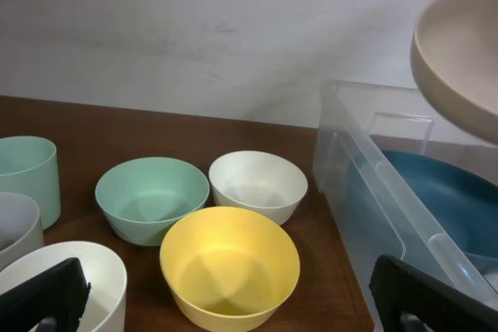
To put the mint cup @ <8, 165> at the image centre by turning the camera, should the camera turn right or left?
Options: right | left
left
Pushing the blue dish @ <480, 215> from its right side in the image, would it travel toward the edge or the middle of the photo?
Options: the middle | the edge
the middle
